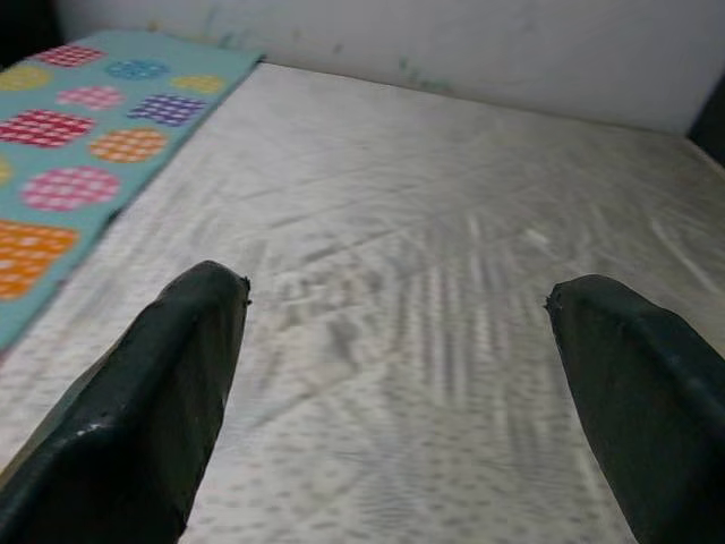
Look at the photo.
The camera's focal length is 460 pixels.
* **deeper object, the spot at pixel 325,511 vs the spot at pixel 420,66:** the spot at pixel 420,66
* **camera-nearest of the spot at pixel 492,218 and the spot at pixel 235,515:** the spot at pixel 235,515
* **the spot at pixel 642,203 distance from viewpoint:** 95 cm
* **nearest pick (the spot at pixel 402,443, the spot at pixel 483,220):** the spot at pixel 402,443
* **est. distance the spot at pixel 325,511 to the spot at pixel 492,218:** 57 cm
